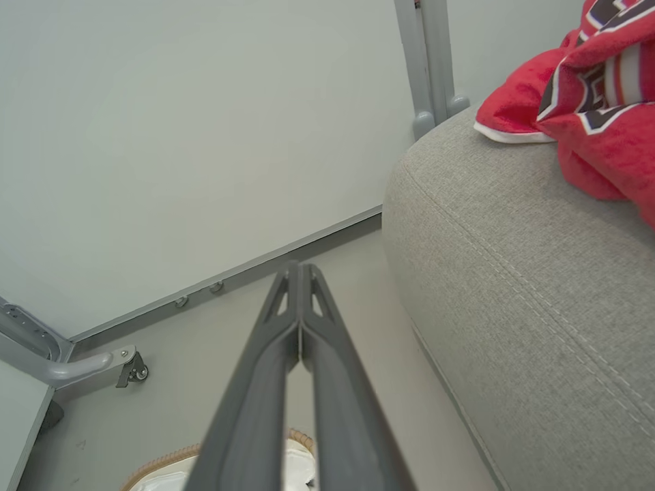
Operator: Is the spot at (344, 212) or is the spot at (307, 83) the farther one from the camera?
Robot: The spot at (344, 212), I'd say.
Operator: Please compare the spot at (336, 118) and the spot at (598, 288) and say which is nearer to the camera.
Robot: Should be the spot at (598, 288).
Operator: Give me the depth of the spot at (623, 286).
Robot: I'd estimate 0.189 metres.
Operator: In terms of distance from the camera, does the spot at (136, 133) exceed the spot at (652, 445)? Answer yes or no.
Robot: Yes.
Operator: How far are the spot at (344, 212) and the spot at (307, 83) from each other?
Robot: ~0.270 metres
